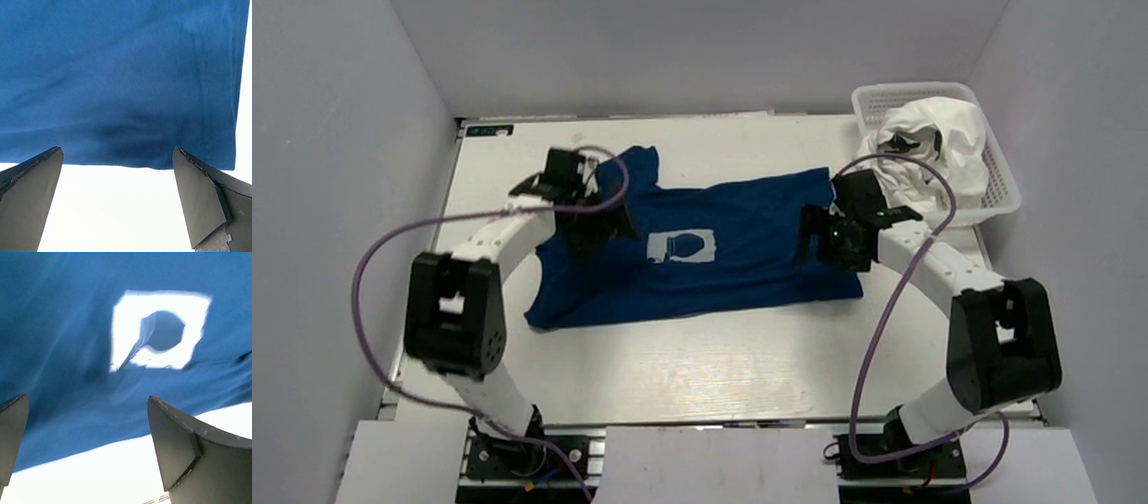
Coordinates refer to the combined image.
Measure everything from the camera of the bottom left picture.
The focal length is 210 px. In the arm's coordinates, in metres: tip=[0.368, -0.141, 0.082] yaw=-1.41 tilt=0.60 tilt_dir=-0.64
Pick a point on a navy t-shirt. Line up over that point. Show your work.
Navy t-shirt: pixel (49, 319)
Where the gripper would land: (59, 365)
Gap right in the picture ≈ -0.005 m
Gap up in the picture ≈ 0.044 m
Picture right, in the arm's axes = (cos(yaw), sin(yaw)) = (cos(-1.41), sin(-1.41)) = (0.160, -0.987)
Picture up, in the arm's axes = (-sin(yaw), cos(yaw)) = (0.987, 0.160)
Move = gap right × picture right + gap up × picture up = -0.005 × (0.160, -0.987) + 0.044 × (0.987, 0.160) = (0.043, 0.012) m
New position = tip + move = (0.368, -0.141) + (0.043, 0.012) = (0.411, -0.129) m
Distance to move = √(0.043² + 0.012²) = 0.045 m
Lined up already (within 0.02 m)? 0.045 ≥ 0.02, so no
